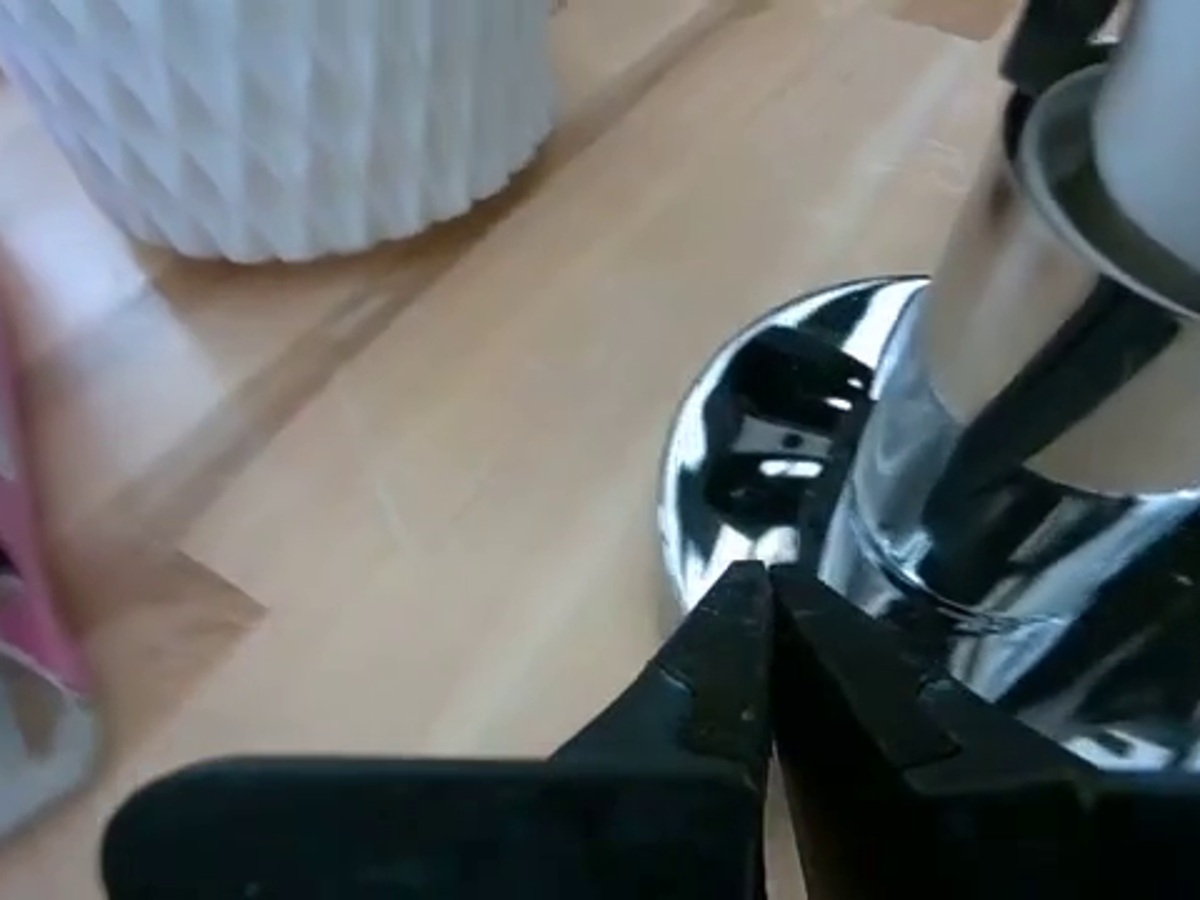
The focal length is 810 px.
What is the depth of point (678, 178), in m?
0.197
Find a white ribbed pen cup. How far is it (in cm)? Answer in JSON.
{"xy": [283, 128], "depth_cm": 15.4}
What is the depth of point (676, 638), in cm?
8.0
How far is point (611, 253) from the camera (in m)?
0.181
